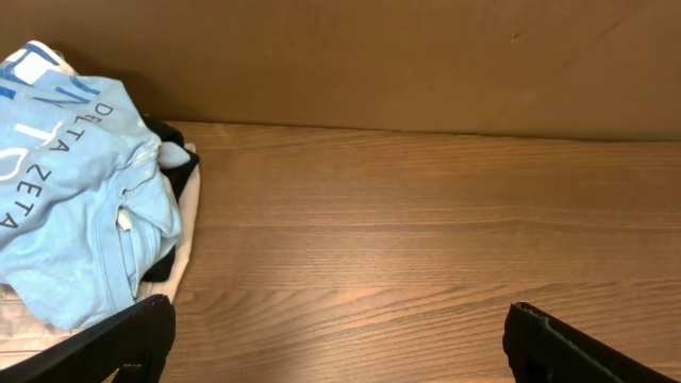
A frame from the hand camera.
Q: In a straight line, how far is the pale blue fabric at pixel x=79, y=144 from the fingertips, in meters? Digits only.
A: 0.306
Q: Horizontal alignment with the beige garment at pixel x=29, y=335 requires moving which way, left or right?
A: left
Q: Which way, up or down in the wrist camera picture, should the jaws move so they point straight at the beige garment at pixel x=29, y=335?
A: down
Q: Suppose you drive the end effector forward by 0.1 m. Would you still come up short of the beige garment at pixel x=29, y=335? (yes/no)
A: Yes
Q: What is the current distance between the fingertips and the black garment at pixel x=162, y=275, in meters? Digits only.
A: 0.331
